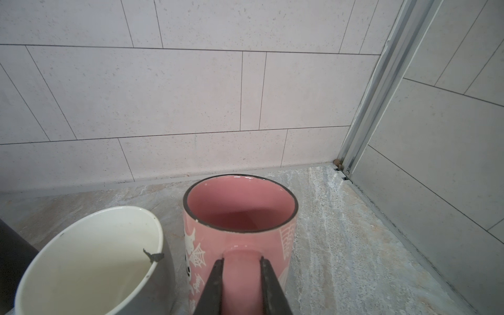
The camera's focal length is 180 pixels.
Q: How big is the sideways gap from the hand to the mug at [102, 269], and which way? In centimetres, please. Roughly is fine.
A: 12 centimetres left or so.
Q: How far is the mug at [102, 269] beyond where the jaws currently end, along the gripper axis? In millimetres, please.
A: I'd say 44 millimetres.
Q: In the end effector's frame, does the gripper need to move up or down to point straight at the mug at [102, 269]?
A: You'd move down.
